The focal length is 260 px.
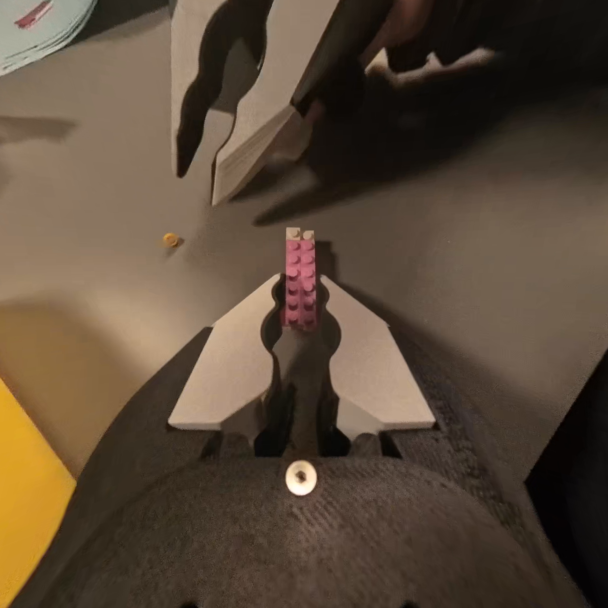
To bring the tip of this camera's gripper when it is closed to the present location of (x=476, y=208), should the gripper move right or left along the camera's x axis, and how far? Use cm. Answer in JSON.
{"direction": "right", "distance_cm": 10.9}

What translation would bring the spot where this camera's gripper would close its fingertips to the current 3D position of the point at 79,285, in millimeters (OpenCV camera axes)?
(-142, 4, 9)

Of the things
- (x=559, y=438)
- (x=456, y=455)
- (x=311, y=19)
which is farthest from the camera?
(x=559, y=438)

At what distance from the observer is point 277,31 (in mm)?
104

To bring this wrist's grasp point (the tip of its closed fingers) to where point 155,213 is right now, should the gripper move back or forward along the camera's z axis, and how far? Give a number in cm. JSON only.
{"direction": "forward", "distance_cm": 1.9}

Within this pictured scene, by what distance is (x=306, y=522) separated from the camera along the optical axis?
44 mm

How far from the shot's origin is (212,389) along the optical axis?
0.235ft

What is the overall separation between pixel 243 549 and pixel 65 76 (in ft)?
1.089

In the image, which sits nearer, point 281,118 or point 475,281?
point 281,118

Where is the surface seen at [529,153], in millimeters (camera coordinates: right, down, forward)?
(150, -100, 169)

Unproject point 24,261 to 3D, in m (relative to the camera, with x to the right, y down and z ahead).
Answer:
(-0.182, -0.028, 0.167)

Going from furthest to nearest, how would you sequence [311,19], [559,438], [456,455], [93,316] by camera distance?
[93,316] > [559,438] > [311,19] > [456,455]

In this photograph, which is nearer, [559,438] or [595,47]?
[559,438]

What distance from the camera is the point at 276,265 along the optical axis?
0.159 metres

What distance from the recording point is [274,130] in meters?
0.118

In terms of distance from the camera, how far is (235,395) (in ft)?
0.230

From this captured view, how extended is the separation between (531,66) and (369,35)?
0.177 meters

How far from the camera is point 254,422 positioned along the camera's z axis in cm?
6.8

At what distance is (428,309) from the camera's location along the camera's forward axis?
148mm

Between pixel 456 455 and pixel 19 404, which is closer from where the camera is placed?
pixel 456 455

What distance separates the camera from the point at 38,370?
14.8 centimetres

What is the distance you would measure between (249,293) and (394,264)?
0.090 metres

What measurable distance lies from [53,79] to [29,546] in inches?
12.22

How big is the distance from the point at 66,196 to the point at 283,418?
210 millimetres

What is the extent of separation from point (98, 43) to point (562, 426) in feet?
1.390

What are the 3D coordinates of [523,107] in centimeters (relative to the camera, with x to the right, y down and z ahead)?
(15.3, -13.7, 17.8)

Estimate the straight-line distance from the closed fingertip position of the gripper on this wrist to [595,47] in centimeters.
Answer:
25.7
